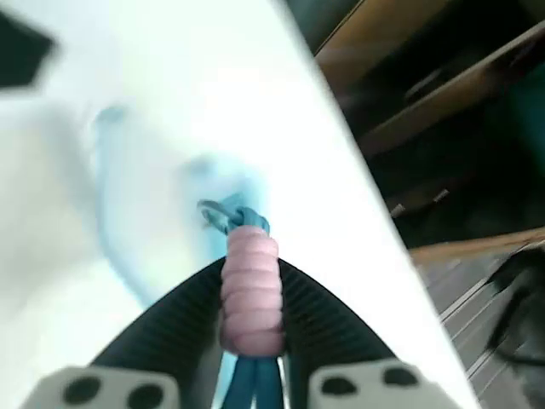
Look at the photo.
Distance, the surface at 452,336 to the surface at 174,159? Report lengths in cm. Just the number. 128.5
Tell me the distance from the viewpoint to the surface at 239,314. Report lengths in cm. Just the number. 10.7
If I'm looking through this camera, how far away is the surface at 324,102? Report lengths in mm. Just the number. 493
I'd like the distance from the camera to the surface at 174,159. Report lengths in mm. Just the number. 368
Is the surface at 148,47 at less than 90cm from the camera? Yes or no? Yes.
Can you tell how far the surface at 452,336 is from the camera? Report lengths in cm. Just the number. 132.8
